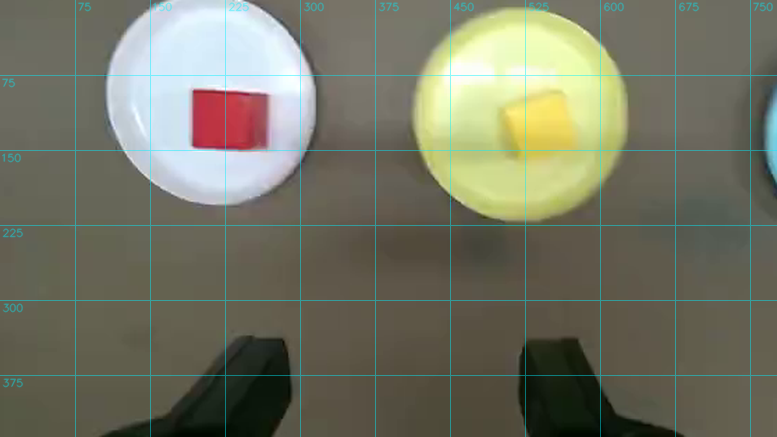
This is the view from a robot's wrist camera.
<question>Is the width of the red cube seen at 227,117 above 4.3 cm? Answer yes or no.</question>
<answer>Yes</answer>
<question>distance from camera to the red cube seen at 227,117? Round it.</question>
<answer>44 cm</answer>
